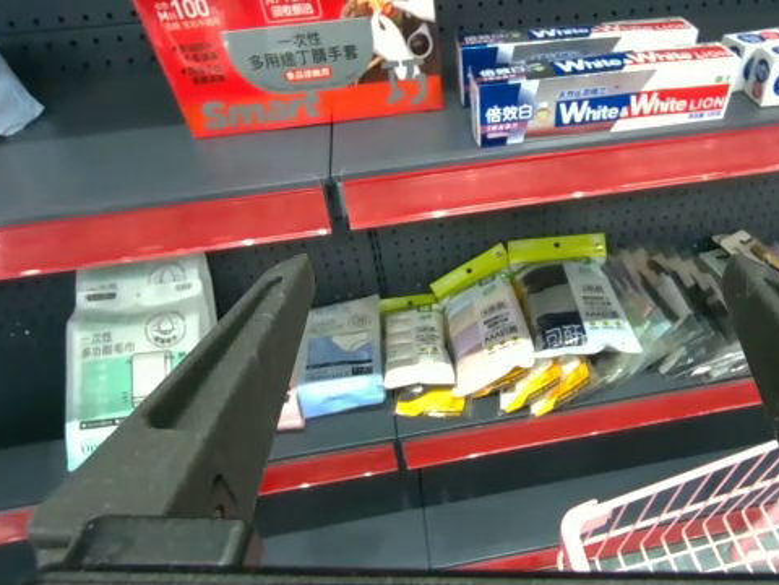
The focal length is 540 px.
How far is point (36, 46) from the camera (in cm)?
59.0
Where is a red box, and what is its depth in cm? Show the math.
Position in the image: (275, 64)
Edges: (163, 69), (438, 69)
Apparent size = 438 - 163 = 275 px
Actual size: about 23.6 cm
Distance from the camera = focal length * actual size / apparent size = 540 * 23.6 / 275 = 46.3 cm
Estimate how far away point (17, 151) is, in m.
0.505
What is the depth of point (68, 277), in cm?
77.0
